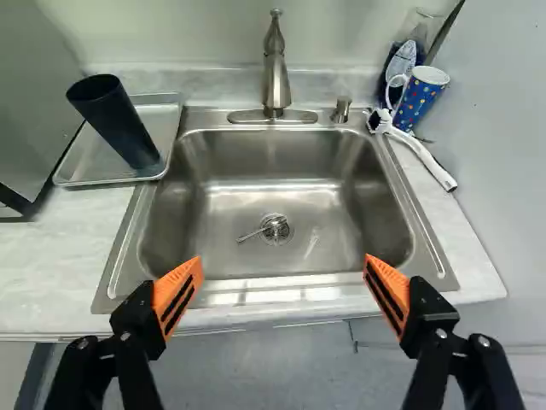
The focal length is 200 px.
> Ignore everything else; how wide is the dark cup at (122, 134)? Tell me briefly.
81mm
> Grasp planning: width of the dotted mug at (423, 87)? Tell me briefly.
Somewhere near 125mm.
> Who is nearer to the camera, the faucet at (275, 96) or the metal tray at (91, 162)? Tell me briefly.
The faucet is in front.
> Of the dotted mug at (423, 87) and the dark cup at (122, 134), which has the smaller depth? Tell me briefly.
I'd say the dark cup.
